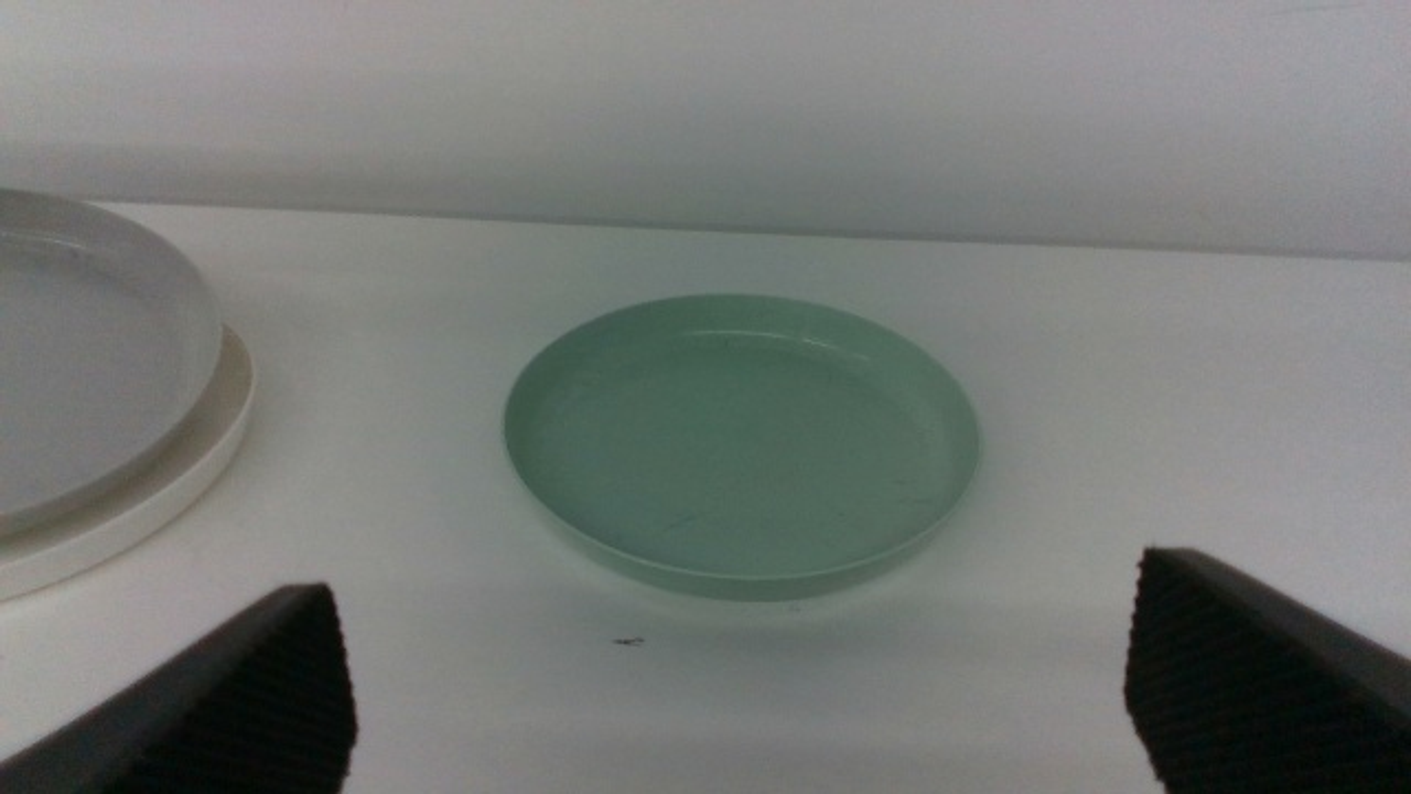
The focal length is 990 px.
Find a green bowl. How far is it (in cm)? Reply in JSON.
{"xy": [744, 442], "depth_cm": 41.4}
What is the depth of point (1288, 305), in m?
0.540
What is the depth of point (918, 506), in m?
0.386
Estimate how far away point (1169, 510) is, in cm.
39.2
